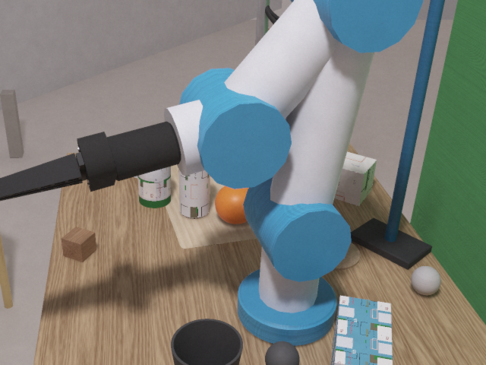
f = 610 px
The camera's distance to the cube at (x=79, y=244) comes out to 92.6 centimetres.
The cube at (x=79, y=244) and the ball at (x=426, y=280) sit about 51.7 centimetres from each other.
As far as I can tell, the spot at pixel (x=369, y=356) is 68.8 centimetres from the camera.
